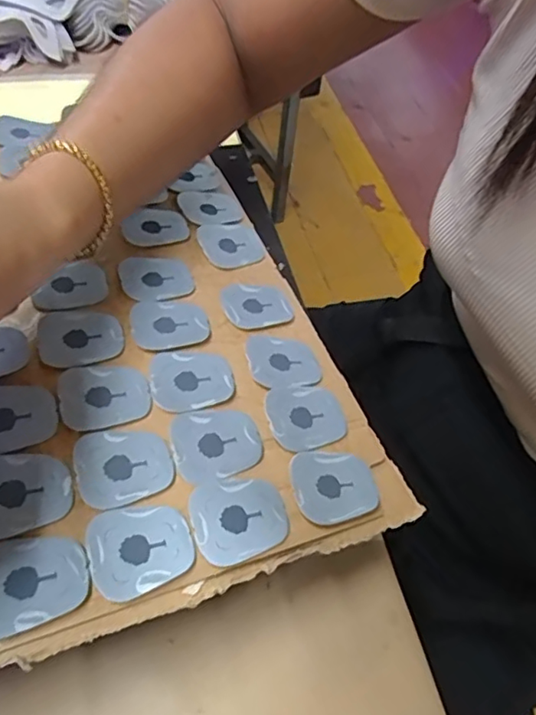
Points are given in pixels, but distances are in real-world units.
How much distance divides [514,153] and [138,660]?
0.257 meters

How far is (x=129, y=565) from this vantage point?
8.17 inches

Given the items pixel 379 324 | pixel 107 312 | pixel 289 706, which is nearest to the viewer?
pixel 289 706

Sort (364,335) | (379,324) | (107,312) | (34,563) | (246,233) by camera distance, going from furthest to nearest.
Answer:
(364,335)
(379,324)
(246,233)
(107,312)
(34,563)

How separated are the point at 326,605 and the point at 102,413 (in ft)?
0.432

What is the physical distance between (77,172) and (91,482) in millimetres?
130

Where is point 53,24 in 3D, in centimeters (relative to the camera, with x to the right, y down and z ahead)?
(-18.8, -29.1, 51.2)

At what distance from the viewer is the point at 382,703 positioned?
0.744ft

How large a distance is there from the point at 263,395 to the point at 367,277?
1340 mm

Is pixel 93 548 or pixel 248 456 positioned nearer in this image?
pixel 93 548

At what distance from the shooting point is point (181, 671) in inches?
9.08

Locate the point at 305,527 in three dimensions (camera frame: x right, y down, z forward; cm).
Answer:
(1.6, 7.1, 23.5)

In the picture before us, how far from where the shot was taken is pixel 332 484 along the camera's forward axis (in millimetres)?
250

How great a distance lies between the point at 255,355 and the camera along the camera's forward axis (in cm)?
28.8

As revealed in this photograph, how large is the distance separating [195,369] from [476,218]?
0.473 ft

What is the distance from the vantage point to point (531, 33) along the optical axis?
0.746 ft

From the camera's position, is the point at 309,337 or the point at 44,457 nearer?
the point at 44,457

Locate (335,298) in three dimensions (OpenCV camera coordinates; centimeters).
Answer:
(18.0, -15.6, 152.7)

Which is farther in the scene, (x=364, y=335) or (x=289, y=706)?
(x=364, y=335)

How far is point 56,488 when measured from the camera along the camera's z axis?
21.9cm

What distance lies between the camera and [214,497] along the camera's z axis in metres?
0.232

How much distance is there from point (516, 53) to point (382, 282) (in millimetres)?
1340

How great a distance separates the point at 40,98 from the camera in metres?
0.517
